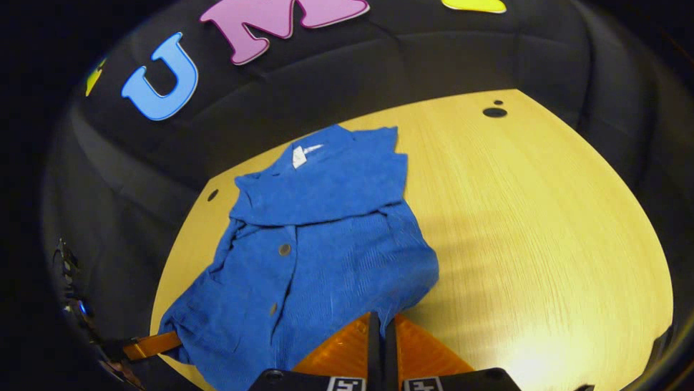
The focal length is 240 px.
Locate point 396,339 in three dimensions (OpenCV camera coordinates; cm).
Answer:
(2.4, 8.7, 9.7)

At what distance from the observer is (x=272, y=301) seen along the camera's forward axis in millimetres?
264

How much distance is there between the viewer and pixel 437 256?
0.239 meters

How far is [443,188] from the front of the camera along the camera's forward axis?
1.014 ft

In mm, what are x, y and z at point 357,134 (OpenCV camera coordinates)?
(20, -157, 502)

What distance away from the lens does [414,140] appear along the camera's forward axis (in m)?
0.428

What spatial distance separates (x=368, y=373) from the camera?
2.57 inches

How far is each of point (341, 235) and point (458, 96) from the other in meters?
0.522

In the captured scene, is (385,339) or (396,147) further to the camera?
(396,147)

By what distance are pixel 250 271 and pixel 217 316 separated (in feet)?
0.377

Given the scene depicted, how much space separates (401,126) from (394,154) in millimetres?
143

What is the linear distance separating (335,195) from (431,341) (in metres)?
0.296

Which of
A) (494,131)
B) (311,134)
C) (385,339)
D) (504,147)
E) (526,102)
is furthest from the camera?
(311,134)

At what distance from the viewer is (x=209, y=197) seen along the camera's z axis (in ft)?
2.251

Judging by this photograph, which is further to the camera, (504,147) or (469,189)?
(504,147)

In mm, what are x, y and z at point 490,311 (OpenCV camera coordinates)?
(141, 129, 165)

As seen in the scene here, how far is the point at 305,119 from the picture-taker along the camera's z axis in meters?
0.615

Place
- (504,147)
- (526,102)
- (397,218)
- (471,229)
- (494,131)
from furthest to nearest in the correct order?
(526,102)
(494,131)
(504,147)
(397,218)
(471,229)

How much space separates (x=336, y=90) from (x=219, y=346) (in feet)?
2.155

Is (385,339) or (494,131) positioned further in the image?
(494,131)

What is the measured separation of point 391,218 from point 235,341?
0.307m

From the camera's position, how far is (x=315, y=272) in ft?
0.921

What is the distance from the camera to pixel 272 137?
0.670 m
